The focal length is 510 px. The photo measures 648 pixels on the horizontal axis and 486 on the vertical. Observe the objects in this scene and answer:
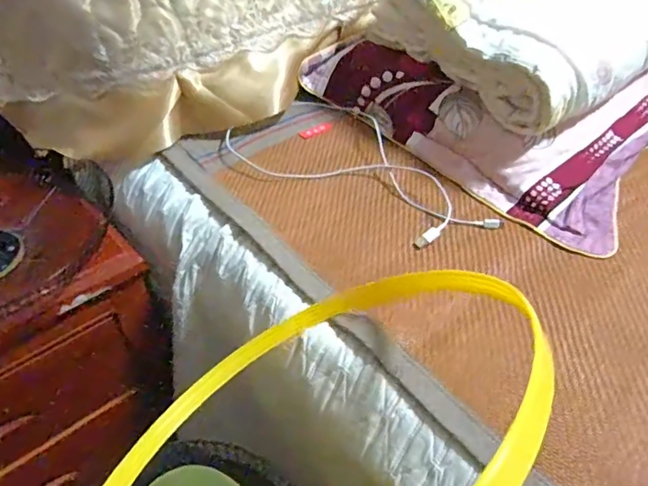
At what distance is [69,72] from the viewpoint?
26.05 inches

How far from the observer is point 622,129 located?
645 millimetres

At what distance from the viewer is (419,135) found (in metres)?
0.68

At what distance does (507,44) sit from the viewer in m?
0.56

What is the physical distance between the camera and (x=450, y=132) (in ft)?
2.11

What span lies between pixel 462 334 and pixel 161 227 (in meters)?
0.40

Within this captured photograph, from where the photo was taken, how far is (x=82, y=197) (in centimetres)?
70.2

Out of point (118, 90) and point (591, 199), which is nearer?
point (591, 199)

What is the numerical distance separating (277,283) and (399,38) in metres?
0.39

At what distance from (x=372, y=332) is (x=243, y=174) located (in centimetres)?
29.0

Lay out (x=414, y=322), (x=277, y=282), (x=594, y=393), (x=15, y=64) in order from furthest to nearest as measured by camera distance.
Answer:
1. (x=15, y=64)
2. (x=277, y=282)
3. (x=414, y=322)
4. (x=594, y=393)

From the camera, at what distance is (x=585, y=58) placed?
56.5 cm

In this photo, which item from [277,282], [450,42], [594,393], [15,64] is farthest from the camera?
[15,64]

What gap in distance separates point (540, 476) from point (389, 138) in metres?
0.46

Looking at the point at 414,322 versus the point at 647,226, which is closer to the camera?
the point at 414,322

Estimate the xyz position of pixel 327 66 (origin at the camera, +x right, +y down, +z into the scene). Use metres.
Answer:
(0.006, -0.268, 0.766)

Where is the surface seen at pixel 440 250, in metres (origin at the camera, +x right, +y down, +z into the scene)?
(0.129, 0.008, 0.551)

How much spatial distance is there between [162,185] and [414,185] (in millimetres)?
329

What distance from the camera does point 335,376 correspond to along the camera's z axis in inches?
18.93

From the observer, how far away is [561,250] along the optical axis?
54.5 centimetres

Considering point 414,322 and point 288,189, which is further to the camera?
point 288,189

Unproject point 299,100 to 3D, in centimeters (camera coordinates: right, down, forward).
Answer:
(-3.5, -21.1, 74.8)

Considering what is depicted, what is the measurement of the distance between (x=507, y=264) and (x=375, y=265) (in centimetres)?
14.2
